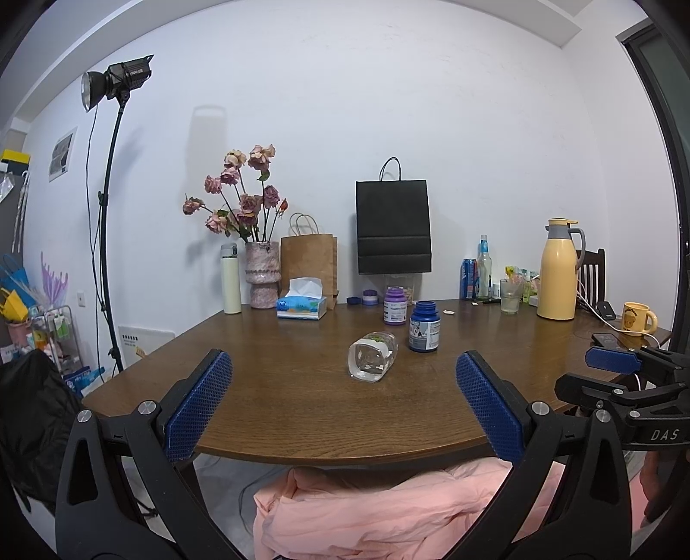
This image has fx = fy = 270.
the blue bottle tip-to-tip length (cm)	10.5
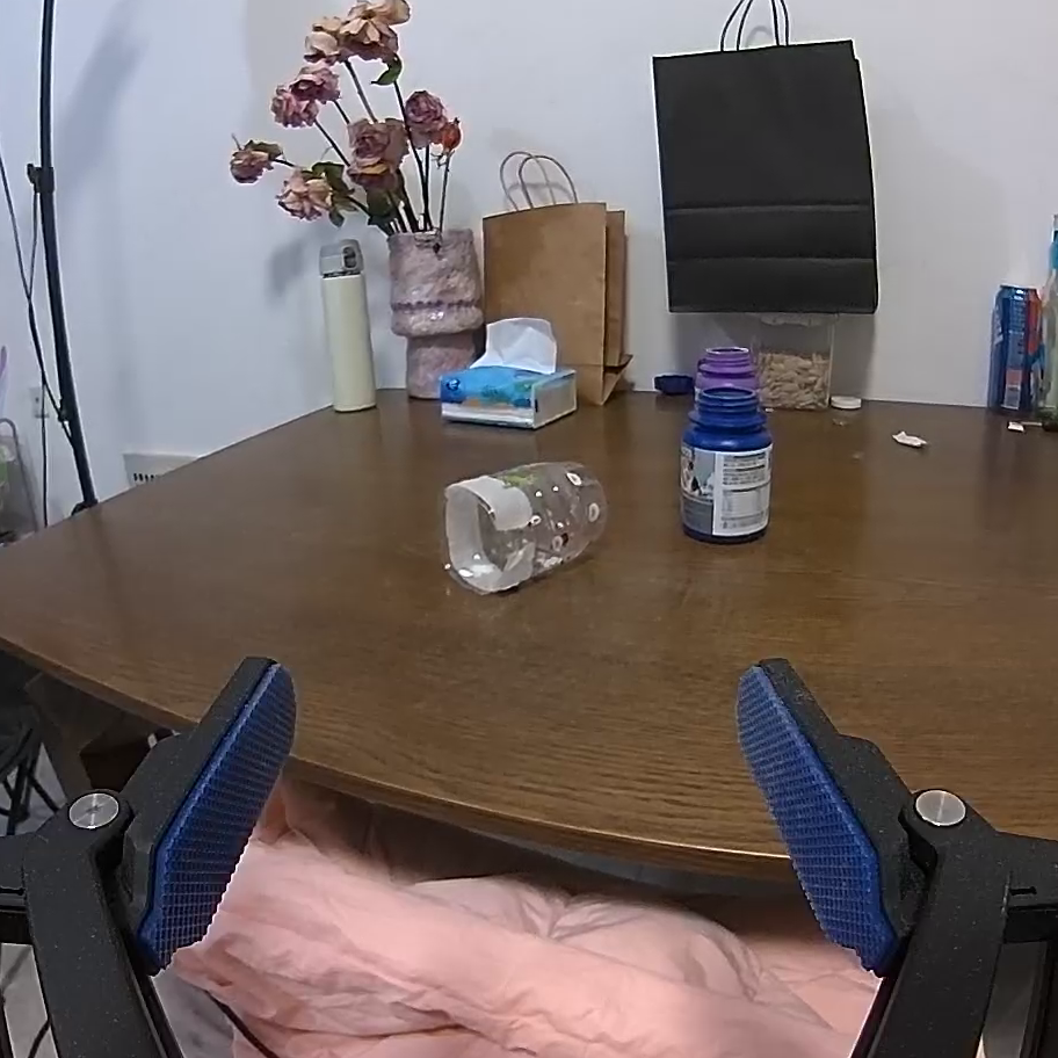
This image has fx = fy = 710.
the dark blue bottle tip-to-tip length (cm)	10.3
